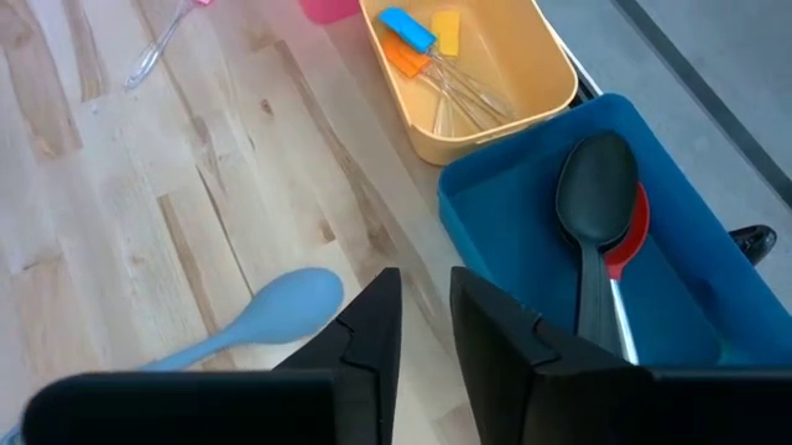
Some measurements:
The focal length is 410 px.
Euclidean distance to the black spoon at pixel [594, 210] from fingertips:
11.0 inches
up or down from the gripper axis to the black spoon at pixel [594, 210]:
down
